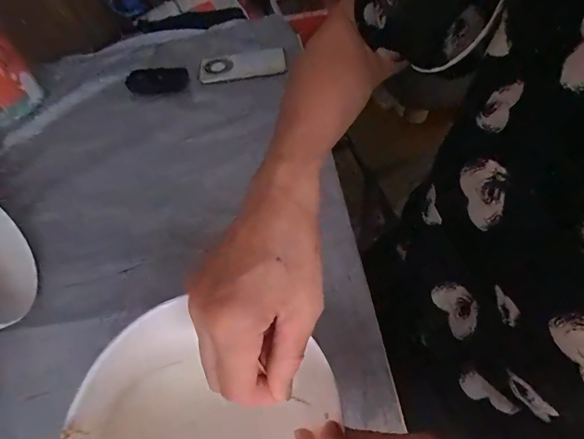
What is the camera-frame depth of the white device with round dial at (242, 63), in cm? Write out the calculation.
Opposite edges: (199, 72), (285, 60)
Real span across the view ~ 16.5 cm
Span in the image = sqrt((285 - 199)**2 + (72 - 60)**2) = 87 px
Focal length ~ 360 px
Depth = focal length * real span / span in the image = 360 * 16.5 / 87 = 68.3 cm
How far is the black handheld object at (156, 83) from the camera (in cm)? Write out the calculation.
Opposite edges: (124, 83), (189, 79)
Real span across the view ~ 11.7 cm
Span in the image = sqrt((189 - 124)**2 + (83 - 79)**2) = 65 px
Depth = focal length * real span / span in the image = 360 * 11.7 / 65 = 64.8 cm
